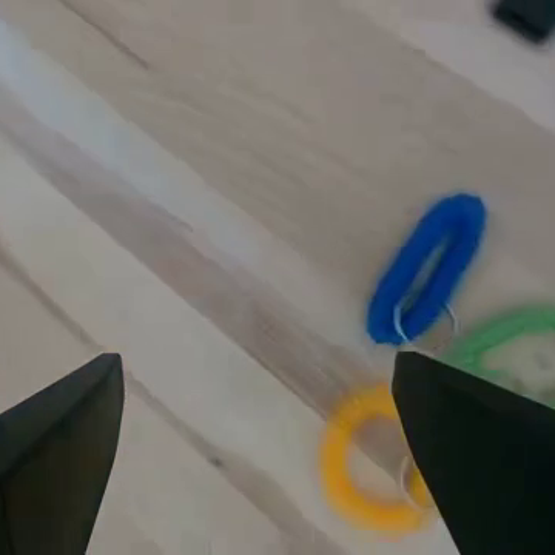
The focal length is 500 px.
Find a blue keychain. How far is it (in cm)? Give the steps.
Pixel: (452, 224)
Opposite edges: (379, 341), (478, 197)
Size in the image = sqrt((478 - 379)**2 + (341 - 197)**2) = 175 px
True size ~ 6.5 cm
Depth = focal length * true size / size in the image = 500 * 6.5 / 175 = 18.6 cm
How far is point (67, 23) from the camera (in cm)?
24.1
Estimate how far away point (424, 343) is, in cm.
19.4
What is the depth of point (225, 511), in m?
0.211
